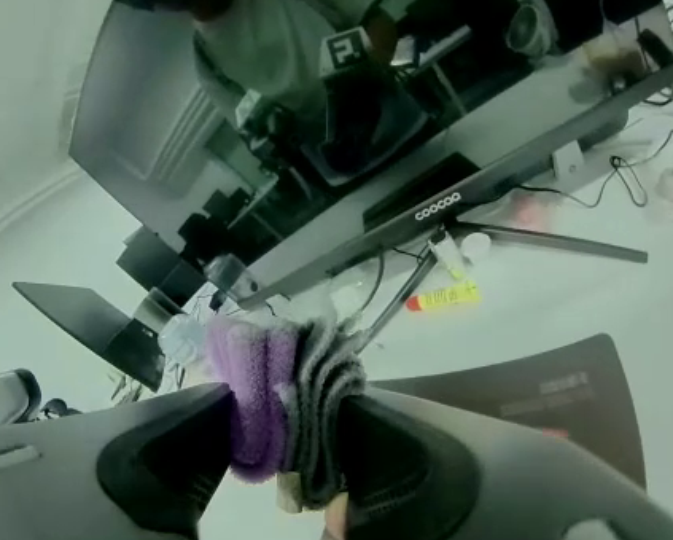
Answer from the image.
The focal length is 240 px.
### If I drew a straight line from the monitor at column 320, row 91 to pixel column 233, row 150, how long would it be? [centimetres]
Straight line: 10 cm.

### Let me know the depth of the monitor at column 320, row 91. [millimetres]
I'd estimate 158 mm.

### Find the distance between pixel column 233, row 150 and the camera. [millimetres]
193 mm or so.

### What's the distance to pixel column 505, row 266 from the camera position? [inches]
Close to 10 in.

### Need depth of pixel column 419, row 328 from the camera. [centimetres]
Roughly 27 cm.

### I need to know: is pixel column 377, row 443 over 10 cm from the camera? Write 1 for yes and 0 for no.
0

